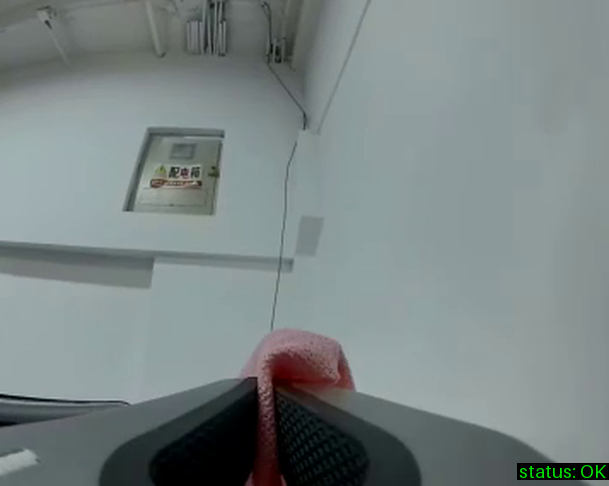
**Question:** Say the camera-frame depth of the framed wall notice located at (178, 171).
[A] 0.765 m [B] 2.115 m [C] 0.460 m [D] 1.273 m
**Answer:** D

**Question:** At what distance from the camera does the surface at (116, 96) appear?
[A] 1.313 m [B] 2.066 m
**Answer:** A

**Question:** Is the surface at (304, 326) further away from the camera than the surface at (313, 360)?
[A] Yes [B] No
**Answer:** A

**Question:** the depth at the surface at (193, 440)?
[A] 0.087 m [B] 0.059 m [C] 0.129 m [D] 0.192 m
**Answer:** B

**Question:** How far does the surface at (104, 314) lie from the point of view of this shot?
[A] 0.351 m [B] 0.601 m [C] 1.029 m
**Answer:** C

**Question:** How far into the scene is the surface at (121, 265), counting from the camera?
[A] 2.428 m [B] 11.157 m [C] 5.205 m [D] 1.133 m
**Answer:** D

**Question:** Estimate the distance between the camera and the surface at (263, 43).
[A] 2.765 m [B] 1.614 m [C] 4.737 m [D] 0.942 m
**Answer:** B

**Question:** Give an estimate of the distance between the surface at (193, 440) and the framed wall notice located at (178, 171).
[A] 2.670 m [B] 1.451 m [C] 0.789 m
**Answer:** B

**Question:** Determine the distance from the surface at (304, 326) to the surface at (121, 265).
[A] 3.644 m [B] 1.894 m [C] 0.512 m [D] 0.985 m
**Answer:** D

